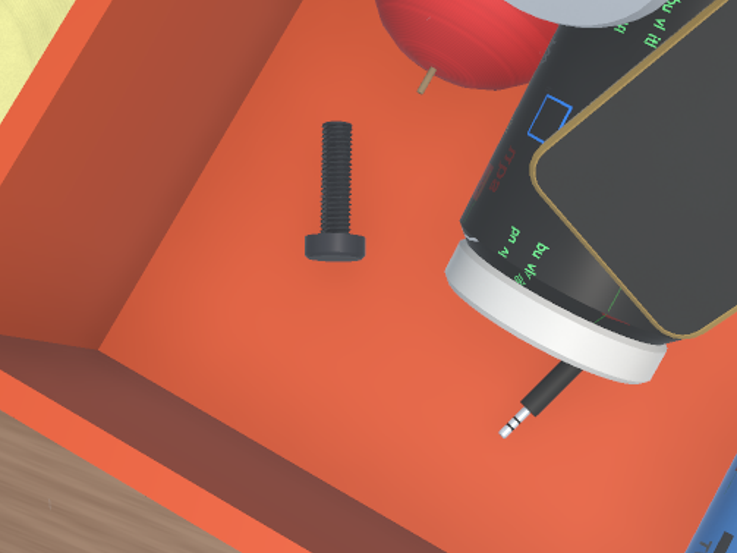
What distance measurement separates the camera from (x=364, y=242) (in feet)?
1.432

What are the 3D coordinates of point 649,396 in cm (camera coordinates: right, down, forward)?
(10.6, 4.5, 44.1)

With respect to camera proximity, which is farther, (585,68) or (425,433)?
(425,433)

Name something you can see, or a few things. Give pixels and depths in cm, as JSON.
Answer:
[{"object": "plug", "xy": [542, 393], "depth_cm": 43.5}, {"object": "bolt", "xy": [336, 200], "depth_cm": 43.7}]

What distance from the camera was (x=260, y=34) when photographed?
0.430 m

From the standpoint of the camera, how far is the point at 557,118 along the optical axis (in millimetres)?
359

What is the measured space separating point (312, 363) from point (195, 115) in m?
0.105

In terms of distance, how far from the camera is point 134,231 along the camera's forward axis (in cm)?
41.2

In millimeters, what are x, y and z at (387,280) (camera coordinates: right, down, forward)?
(7, 2, 449)

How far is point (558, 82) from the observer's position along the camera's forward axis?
0.362m

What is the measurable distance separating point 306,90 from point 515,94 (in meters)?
0.081

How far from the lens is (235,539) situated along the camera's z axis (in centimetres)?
27.6

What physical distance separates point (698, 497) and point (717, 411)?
0.033 m

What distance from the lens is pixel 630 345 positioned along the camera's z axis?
367 millimetres

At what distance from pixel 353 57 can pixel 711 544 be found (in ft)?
0.728

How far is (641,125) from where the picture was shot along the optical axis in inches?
12.24
